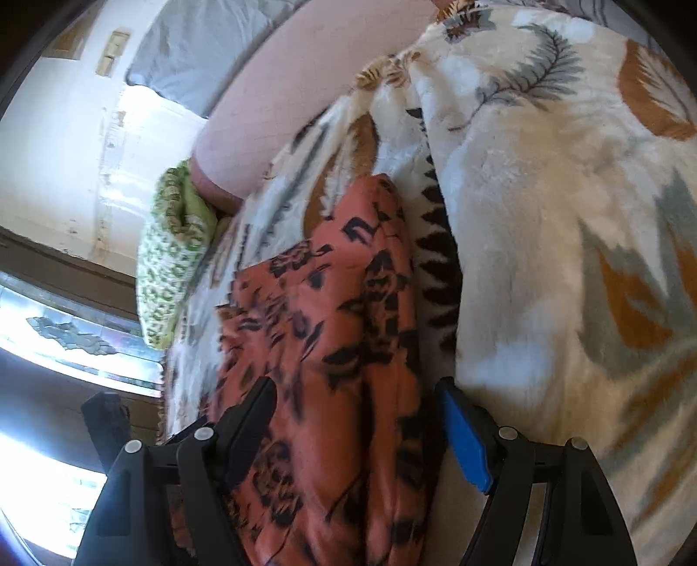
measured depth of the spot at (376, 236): 6.3 inches
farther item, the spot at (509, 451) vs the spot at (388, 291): The spot at (388, 291)
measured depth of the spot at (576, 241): 3.0 inches
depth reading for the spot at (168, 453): 2.4 inches
